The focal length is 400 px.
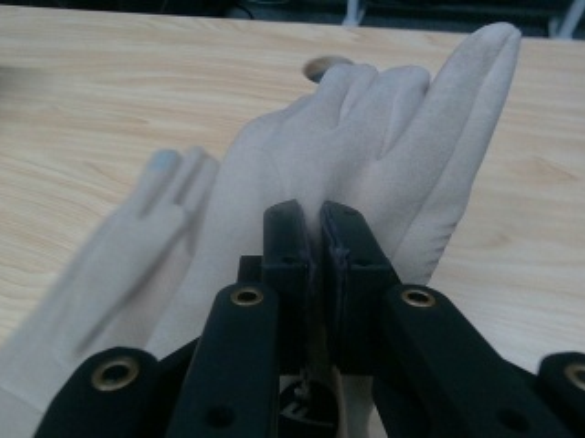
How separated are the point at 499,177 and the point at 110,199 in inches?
10.88

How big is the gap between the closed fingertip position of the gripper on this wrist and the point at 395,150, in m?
0.036

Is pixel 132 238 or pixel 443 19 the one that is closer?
pixel 132 238

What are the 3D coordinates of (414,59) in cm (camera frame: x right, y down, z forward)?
(11.4, -15.0, 37.9)

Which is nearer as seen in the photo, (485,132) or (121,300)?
(485,132)

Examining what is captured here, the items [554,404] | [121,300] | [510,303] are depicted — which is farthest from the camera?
[510,303]

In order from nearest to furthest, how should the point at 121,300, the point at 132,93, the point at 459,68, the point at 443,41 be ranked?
the point at 459,68, the point at 121,300, the point at 132,93, the point at 443,41

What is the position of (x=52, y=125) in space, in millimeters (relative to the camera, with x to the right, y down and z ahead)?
(-215, -84, 341)

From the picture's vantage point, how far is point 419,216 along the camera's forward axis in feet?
0.326

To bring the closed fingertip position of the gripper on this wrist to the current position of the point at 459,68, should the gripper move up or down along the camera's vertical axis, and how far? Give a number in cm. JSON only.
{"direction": "up", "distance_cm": 4.3}

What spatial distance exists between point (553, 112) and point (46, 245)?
0.392 m

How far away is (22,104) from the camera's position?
363 millimetres

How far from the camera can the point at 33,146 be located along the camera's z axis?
32.3cm

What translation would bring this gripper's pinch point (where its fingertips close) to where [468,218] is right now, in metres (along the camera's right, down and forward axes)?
(0.110, -0.007, 0.149)

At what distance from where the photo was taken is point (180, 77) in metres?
0.378

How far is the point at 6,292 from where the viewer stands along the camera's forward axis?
0.238m

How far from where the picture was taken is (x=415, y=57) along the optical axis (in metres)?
0.380

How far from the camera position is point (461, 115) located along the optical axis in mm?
96

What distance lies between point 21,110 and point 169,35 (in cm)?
17.3

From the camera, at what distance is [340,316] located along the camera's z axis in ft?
0.236

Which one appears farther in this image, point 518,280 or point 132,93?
point 132,93

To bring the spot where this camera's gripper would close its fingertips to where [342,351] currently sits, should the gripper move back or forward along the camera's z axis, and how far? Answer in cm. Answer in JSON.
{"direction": "back", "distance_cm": 3.9}

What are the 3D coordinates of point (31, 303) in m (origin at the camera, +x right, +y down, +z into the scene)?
(-0.160, 0.052, 0.233)

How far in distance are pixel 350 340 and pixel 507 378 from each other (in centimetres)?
2.7

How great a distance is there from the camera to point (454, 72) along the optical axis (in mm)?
98

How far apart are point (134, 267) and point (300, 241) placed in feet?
0.521

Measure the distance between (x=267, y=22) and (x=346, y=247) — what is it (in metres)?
0.427
